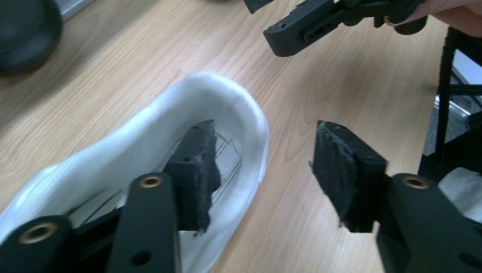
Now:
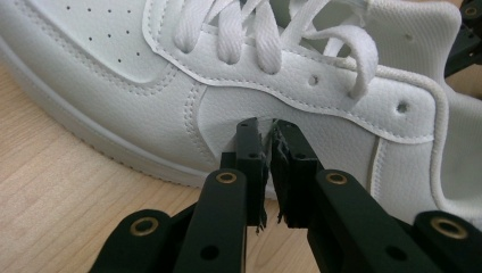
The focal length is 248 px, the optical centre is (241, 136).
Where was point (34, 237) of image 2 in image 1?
out of view
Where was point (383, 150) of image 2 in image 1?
out of view
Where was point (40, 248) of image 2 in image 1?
out of view
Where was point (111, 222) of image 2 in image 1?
out of view
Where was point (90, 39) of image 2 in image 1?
out of view
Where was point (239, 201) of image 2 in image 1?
on the gripper
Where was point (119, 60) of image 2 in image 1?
out of view
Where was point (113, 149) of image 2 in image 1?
out of view
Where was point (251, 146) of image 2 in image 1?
on the gripper
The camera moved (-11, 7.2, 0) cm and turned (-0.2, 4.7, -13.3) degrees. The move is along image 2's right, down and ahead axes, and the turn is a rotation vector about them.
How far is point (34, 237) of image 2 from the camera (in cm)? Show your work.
Match in image 1: out of view, so can't triangulate
Depth by eye ~ 10.9 cm
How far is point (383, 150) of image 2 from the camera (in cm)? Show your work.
Match in image 1: out of view, so can't triangulate
Depth by eye ~ 10.3 cm
